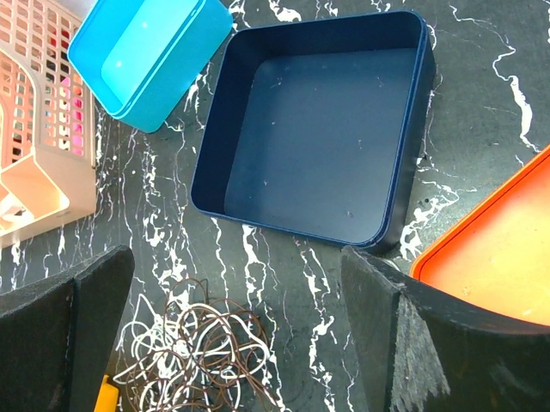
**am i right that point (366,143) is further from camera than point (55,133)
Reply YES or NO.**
NO.

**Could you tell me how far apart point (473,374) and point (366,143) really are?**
Approximately 0.290 m.

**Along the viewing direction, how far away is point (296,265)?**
I'd say 0.349 m.

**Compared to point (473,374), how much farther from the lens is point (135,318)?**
Point (135,318) sits 0.369 m further back.

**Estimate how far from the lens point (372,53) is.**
Close to 0.349 m.

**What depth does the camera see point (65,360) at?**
0.092 m or so.

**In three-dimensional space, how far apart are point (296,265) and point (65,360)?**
Looks like 0.268 m.

